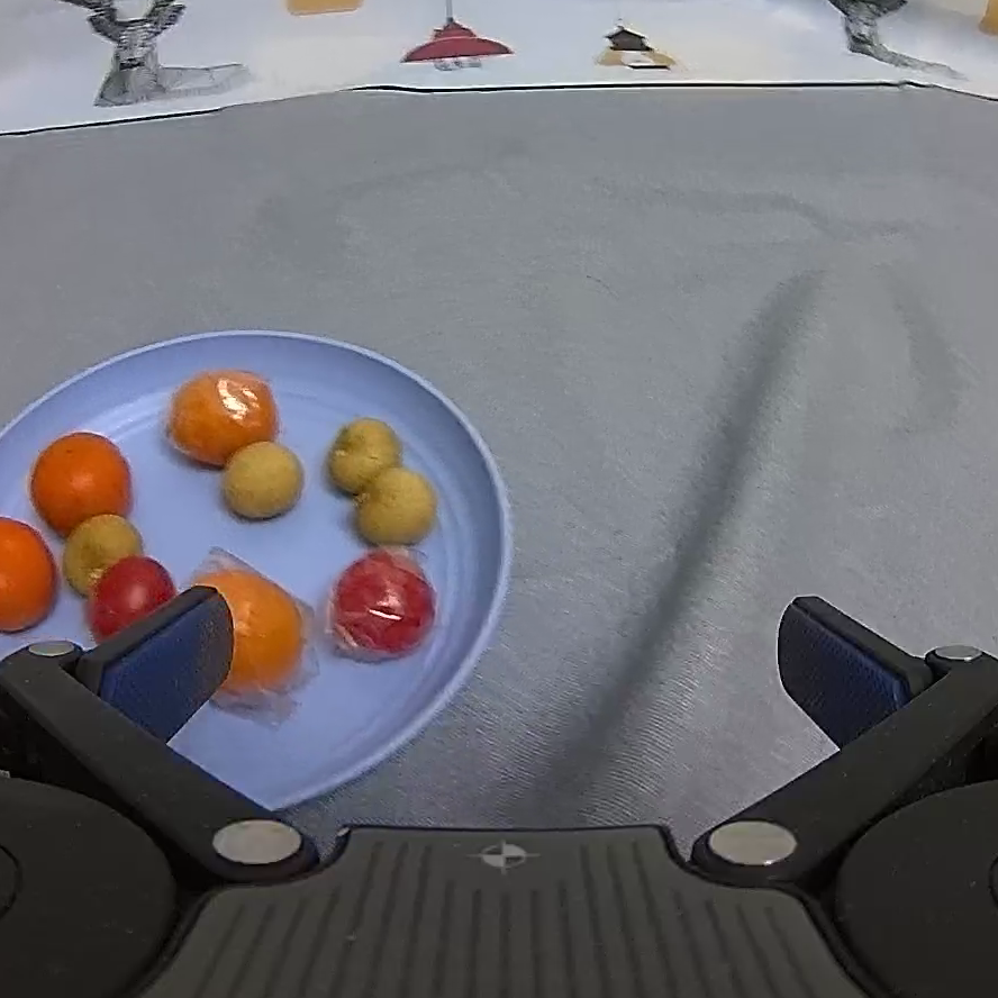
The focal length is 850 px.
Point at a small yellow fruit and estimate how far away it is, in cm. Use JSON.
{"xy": [262, 482], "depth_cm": 27.5}
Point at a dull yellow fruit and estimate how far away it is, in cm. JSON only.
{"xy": [399, 502], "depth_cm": 26.9}
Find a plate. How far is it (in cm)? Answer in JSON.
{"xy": [355, 716], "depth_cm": 22.9}
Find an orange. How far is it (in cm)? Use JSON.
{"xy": [6, 579], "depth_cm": 23.1}
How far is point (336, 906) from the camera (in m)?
0.050
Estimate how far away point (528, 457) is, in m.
0.316
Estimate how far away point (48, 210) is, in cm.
43.7
